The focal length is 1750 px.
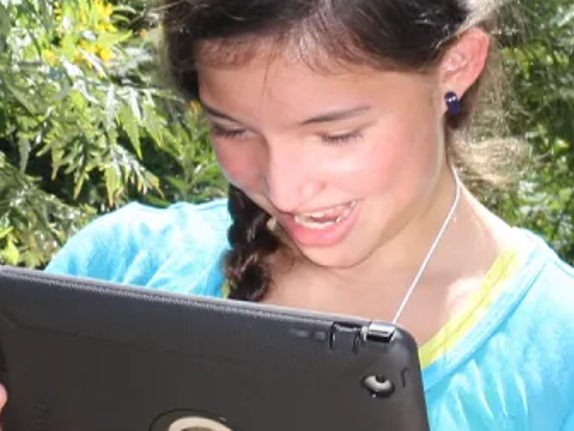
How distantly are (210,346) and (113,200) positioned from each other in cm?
122

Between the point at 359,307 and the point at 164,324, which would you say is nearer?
the point at 164,324

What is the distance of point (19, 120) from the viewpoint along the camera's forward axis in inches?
97.4

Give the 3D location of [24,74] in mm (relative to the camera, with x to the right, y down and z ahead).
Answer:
(-347, -187, 2320)

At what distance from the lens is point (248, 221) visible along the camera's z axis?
1861 mm

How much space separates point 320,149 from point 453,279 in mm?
213

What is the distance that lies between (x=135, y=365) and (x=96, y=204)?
1.75 m

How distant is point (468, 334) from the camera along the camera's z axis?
5.51ft

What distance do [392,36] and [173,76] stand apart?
25 centimetres

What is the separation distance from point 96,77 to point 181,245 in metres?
0.57

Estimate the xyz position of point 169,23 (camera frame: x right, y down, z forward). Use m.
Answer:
(-0.12, -0.19, 1.76)

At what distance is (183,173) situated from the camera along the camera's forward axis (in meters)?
3.35

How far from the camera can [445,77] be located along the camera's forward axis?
1.83 meters

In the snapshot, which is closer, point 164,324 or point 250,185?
point 164,324

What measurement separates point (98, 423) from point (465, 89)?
0.63 meters

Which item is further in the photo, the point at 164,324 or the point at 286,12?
the point at 286,12

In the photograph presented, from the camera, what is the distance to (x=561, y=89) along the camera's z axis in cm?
506

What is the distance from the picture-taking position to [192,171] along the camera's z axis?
3.12 metres

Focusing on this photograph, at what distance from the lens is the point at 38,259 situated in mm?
2461

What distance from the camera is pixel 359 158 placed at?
1702mm

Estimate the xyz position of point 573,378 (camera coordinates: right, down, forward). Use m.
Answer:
(0.27, 0.15, 1.63)
